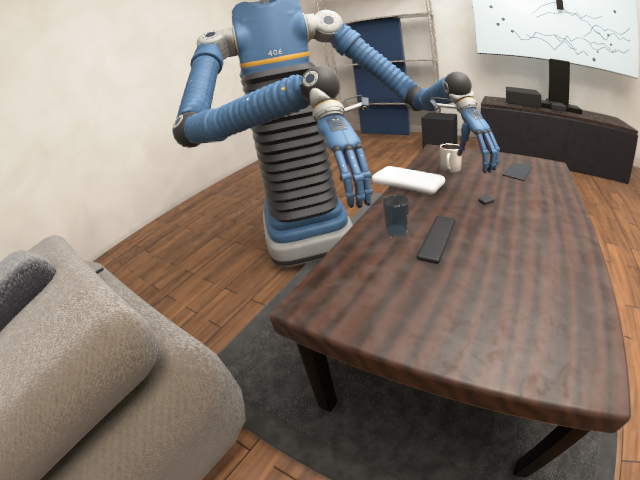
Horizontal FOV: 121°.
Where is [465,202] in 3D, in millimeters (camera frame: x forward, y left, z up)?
(841, -439, 113)

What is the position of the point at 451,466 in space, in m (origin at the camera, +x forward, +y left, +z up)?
(0.580, -0.339, -0.584)

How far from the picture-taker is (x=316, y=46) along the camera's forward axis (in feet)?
10.973

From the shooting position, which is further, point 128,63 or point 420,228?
point 128,63

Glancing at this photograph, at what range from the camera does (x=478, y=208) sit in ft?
2.629

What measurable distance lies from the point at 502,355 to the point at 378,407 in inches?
19.45

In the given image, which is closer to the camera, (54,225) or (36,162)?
(36,162)

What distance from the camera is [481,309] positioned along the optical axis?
1.639 feet

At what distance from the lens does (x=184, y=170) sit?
8.068 ft

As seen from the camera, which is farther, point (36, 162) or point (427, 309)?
point (36, 162)

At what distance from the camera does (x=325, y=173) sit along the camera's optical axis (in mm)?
1321

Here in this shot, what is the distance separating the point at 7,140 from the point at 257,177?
6.972 ft

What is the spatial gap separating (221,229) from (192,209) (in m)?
0.580

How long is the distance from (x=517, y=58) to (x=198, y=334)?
138.54 inches

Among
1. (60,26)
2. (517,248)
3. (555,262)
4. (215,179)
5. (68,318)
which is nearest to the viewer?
(68,318)

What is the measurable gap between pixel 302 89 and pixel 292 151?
2.115 feet

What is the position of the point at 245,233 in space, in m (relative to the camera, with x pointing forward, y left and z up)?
(1.826, 0.457, 0.040)

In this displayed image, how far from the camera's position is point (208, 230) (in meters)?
1.945

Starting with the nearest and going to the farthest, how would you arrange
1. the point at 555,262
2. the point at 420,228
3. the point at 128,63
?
the point at 555,262 < the point at 420,228 < the point at 128,63

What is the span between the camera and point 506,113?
2068 mm

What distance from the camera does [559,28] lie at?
156.1cm

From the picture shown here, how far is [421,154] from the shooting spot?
125.4 cm

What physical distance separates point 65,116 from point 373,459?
2518mm
